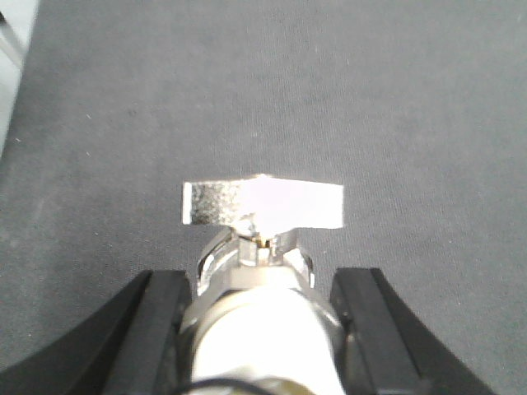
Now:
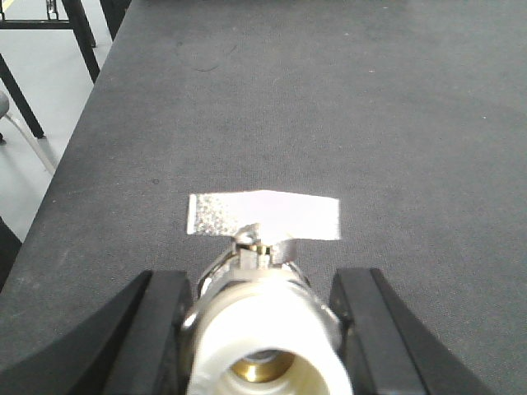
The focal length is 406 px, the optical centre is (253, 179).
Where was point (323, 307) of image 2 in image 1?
on the gripper
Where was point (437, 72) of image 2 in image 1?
out of view
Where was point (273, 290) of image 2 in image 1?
moved
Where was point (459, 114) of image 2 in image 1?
[489, 14]
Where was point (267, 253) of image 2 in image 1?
moved
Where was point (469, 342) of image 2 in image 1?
[479, 295]
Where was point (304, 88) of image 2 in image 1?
out of view
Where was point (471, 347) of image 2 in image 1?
[481, 301]
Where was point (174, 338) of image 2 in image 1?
on the gripper
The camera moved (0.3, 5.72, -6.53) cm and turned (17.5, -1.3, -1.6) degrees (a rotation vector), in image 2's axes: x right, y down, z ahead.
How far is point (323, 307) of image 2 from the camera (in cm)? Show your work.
Same point in image 1: it moves with the camera, so can't triangulate
Depth by eye ≈ 9.9 cm
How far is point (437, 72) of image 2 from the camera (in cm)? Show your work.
Same point in image 1: out of view, so can't triangulate
Depth by eye ≈ 64.8 cm
